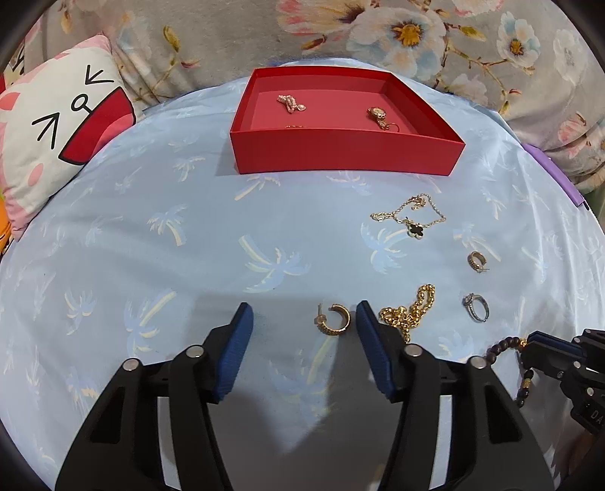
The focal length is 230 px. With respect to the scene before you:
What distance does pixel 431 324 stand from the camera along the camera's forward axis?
0.120m

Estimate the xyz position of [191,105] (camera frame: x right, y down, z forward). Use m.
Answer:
(-0.199, -0.249, 0.325)

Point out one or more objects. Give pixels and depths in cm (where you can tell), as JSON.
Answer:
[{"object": "pale blue sheet", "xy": [159, 242], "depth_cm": 15.9}, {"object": "red box", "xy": [340, 151], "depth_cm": 20.0}, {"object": "clover necklace", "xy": [414, 223]}, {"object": "silver ring", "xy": [477, 308]}, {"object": "gold chain", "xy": [410, 312]}]

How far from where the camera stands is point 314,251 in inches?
6.12

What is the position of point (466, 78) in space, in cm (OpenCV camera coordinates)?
(39.2, -40.0, 34.1)

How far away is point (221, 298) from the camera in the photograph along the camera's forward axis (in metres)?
0.131

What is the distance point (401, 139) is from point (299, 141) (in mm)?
96

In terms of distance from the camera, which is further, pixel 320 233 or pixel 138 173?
pixel 138 173

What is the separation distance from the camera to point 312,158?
0.676 feet

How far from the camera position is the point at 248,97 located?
25.2 centimetres

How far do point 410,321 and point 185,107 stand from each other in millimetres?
429

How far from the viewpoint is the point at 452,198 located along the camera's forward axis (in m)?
0.200

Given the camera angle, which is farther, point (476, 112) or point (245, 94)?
point (476, 112)

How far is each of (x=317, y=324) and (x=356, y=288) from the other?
0.110ft

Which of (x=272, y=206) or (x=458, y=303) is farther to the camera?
(x=272, y=206)

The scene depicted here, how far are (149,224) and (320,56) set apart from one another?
445 millimetres

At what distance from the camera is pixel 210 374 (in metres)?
0.067

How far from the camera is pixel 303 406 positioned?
0.307 feet
